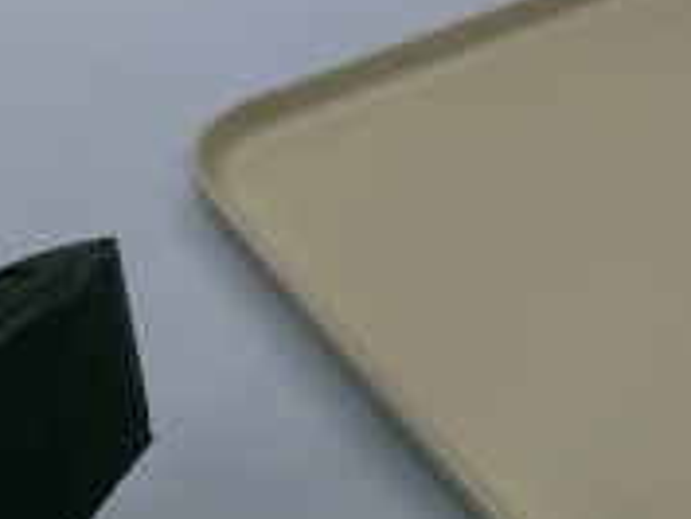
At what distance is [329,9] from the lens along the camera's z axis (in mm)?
366

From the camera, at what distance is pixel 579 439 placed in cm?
19.9

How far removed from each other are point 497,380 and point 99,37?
232 millimetres

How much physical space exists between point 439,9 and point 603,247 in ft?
0.518

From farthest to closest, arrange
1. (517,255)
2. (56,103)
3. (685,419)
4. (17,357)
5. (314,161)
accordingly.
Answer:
1. (56,103)
2. (314,161)
3. (517,255)
4. (685,419)
5. (17,357)

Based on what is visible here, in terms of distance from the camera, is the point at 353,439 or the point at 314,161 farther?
the point at 314,161

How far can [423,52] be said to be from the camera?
32.1 cm

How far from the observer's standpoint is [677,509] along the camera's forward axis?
18.3 centimetres

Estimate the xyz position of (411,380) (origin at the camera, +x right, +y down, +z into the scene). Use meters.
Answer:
(0.018, 0.031, 0.217)

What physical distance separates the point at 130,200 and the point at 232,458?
0.353ft

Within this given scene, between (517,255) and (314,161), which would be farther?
(314,161)

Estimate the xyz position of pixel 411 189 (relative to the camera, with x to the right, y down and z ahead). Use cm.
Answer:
(2.2, -2.2, 27.3)

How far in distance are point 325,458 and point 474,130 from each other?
5.36 inches

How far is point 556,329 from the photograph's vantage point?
225mm

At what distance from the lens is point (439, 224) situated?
260mm

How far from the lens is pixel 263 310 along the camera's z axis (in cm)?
24.3

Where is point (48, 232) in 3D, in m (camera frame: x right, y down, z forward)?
(-0.088, -0.008, 0.274)

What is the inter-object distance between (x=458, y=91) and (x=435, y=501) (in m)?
0.167

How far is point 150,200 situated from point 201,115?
0.048 meters

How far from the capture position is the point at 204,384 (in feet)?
0.741

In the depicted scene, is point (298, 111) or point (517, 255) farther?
point (298, 111)

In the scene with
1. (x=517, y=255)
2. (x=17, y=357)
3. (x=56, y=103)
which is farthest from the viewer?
(x=56, y=103)

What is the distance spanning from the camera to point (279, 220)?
0.876ft
